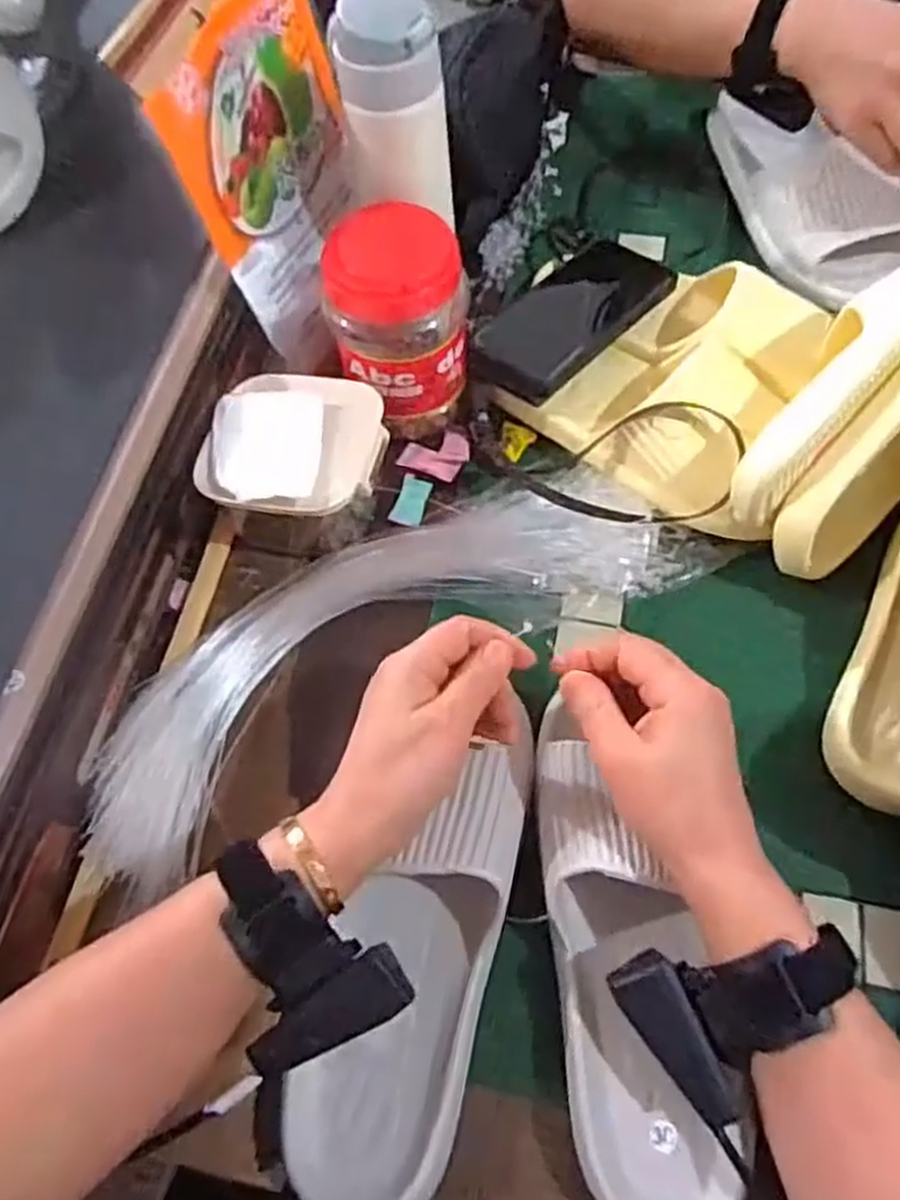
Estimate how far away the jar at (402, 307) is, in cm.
54.3
